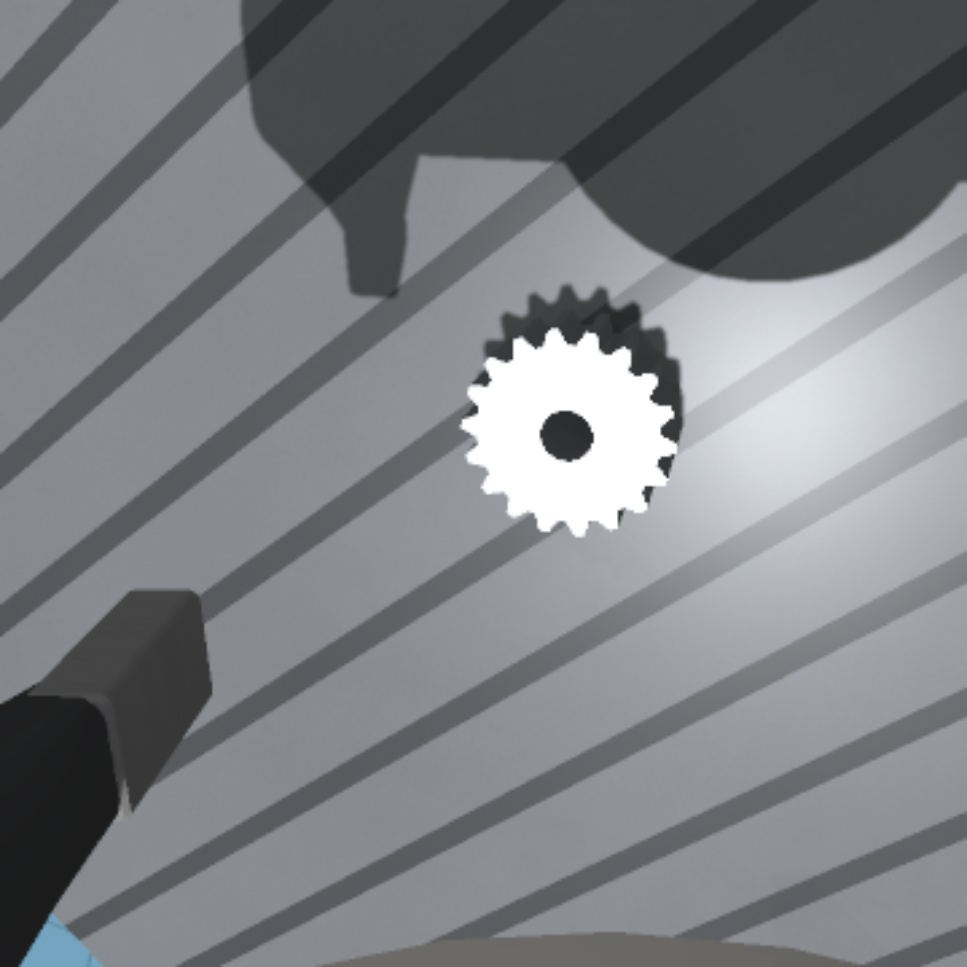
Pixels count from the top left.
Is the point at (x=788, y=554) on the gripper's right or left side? right
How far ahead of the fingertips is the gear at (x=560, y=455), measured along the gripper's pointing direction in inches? about 2.5 inches
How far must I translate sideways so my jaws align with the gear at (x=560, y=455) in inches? 0.3 inches to the left
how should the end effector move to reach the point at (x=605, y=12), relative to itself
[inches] 0.1 inches to the left, 2.6 inches up and 2.7 inches forward
